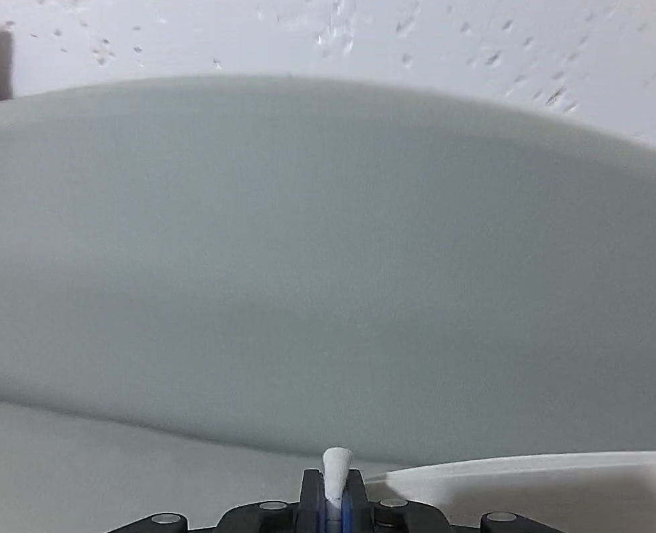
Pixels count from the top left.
Input: The surface at column 241, row 55 farther than the sofa back cushion at column 366, row 267 by?
(1) 3.7 in
(2) 2.0 in
Output: 1
Input: I'd like to know the distance between the surface at column 215, row 489 and the sofa back cushion at column 366, row 267.
(1) 7.8 in
(2) 4.1 in
(3) 2.1 in
(4) 15.0 in
Output: 1
Input: how far away is the surface at column 59, row 100 from the surface at column 626, row 137
(1) 14.8 in
(2) 22.7 in
(3) 9.6 in
(4) 6.3 in
Output: 2
Input: Of the surface at column 225, row 495 and the surface at column 626, row 137, which has the smaller depth?
(1) the surface at column 626, row 137
(2) the surface at column 225, row 495
Output: 2
Input: How far is the surface at column 59, row 100 from where the picture was taken?
(1) 16.7 in
(2) 11.1 in
Output: 1
Input: Is the surface at column 192, row 260 less than 7 in from the camera?
(1) No
(2) Yes
Output: 1
